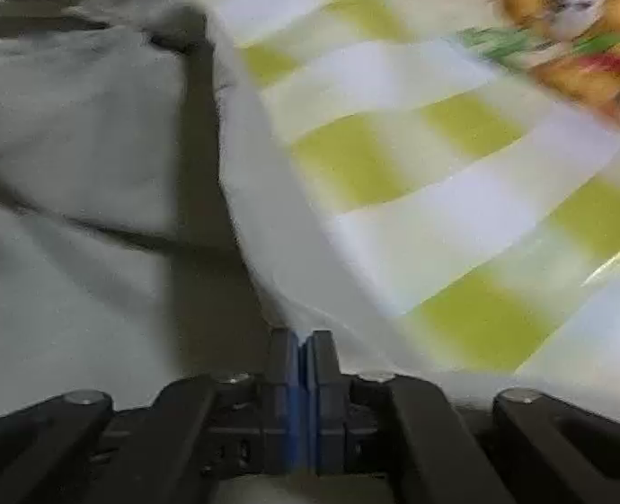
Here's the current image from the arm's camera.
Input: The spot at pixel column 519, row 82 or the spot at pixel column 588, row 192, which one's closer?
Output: the spot at pixel column 588, row 192
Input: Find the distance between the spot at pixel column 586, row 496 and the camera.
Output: 64 millimetres
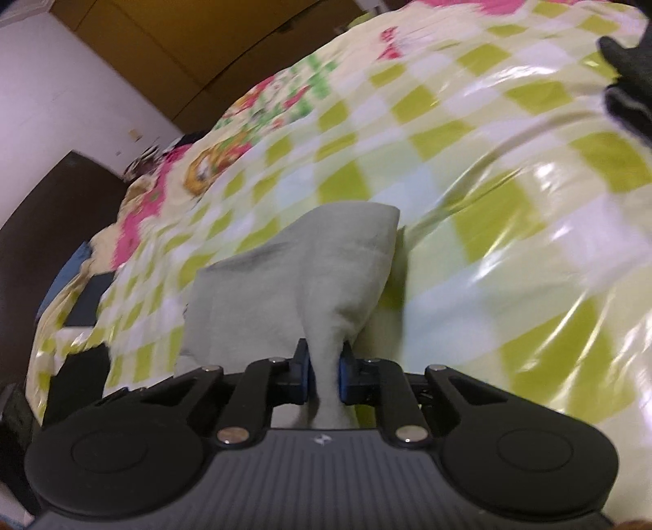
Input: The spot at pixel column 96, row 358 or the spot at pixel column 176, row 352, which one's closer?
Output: the spot at pixel column 176, row 352
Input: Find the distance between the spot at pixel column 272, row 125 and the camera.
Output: 536 millimetres
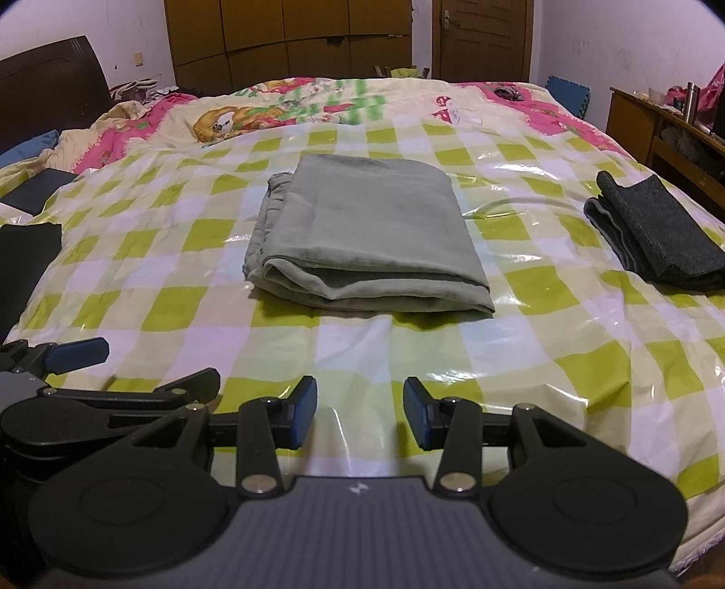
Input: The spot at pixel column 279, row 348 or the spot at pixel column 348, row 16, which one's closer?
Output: the spot at pixel column 279, row 348
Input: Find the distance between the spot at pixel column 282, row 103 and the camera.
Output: 873 millimetres
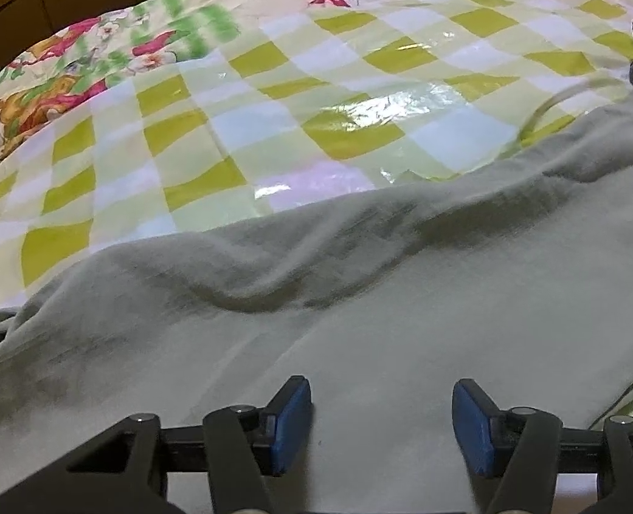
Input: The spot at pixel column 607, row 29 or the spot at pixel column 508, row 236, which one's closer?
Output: the spot at pixel column 508, row 236
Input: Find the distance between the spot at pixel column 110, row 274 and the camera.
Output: 190 millimetres
